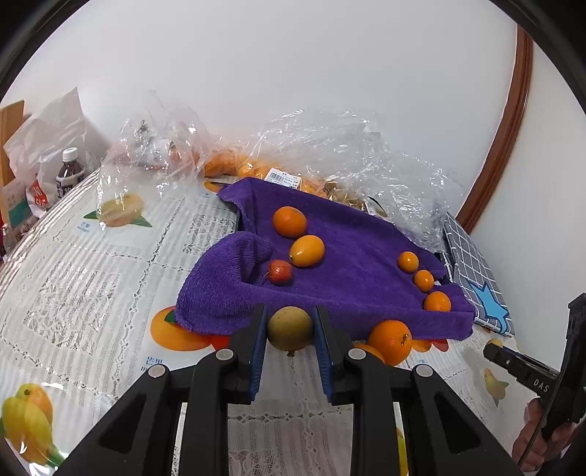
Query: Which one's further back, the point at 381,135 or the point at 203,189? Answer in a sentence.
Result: Measured from the camera, the farther of the point at 381,135 and the point at 203,189 is the point at 381,135.
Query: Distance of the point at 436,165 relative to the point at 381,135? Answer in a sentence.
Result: Measured point to point, the point at 381,135 and the point at 436,165 are 8.5 inches apart.
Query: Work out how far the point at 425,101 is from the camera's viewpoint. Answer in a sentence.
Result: The depth of the point at 425,101 is 15.4 inches.
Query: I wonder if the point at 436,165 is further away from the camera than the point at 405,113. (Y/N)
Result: Y
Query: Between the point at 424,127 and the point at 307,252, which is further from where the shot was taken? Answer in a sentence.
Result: Of the point at 307,252 and the point at 424,127, the one farther from the camera is the point at 424,127.
